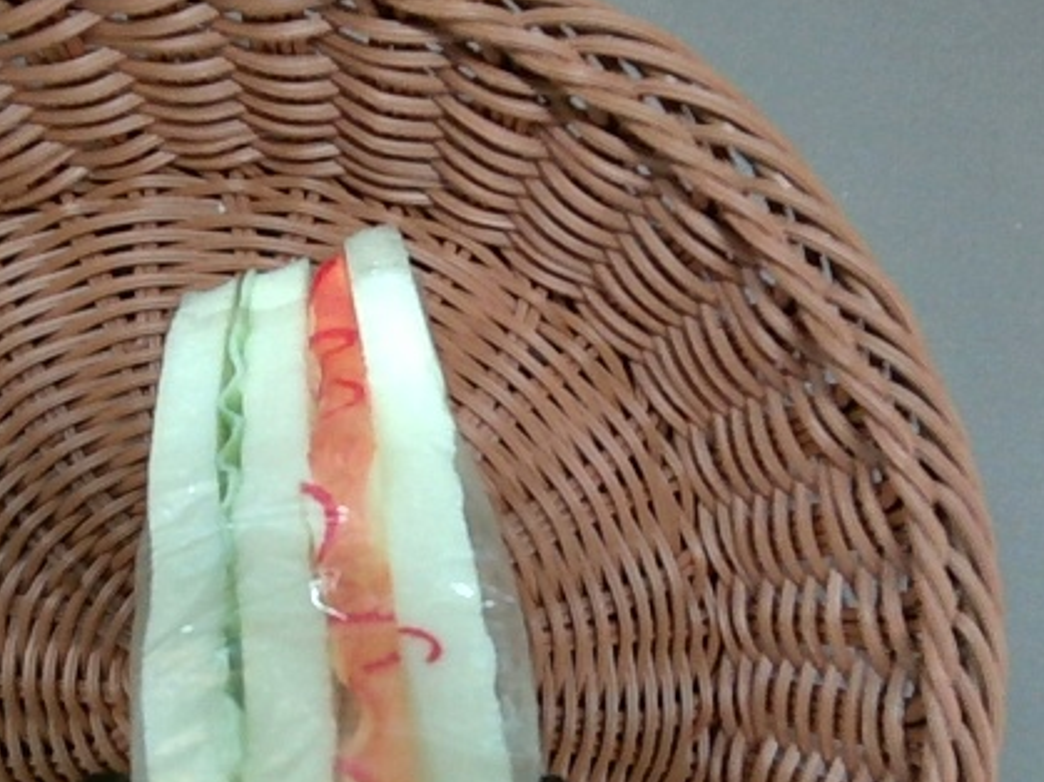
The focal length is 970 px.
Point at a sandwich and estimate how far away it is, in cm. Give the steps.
Pixel: (330, 718)
Edges: (139, 663), (528, 658)
Apparent span = √((528 - 139)² + (663 - 658)²) = 389 px
Actual span ≈ 5.6 cm
Depth = focal length × actual span / apparent span = 970 × 5.6 / 389 = 14.0 cm
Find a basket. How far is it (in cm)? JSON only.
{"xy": [743, 466], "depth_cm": 19.8}
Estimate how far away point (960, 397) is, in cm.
22.8
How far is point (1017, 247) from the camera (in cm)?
22.3
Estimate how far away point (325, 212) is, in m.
0.20
